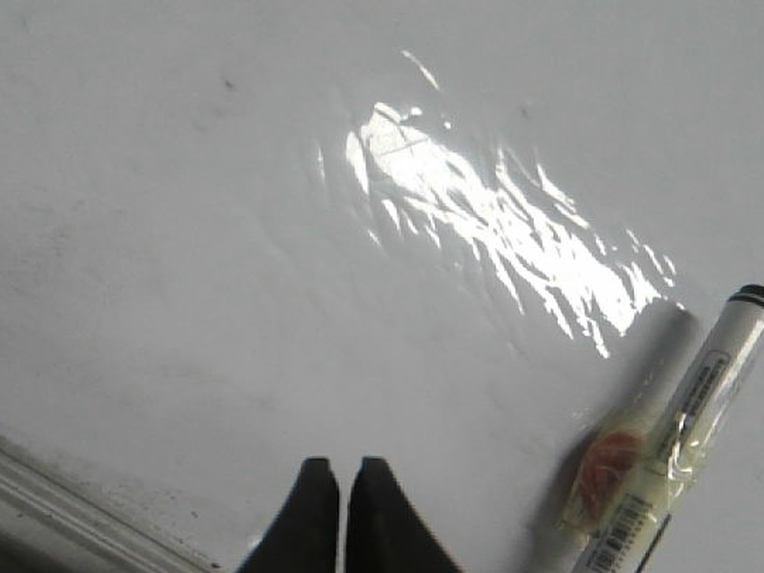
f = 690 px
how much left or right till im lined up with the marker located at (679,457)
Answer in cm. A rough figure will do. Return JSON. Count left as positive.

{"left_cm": -9}

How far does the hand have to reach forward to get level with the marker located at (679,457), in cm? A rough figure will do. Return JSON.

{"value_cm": 7}

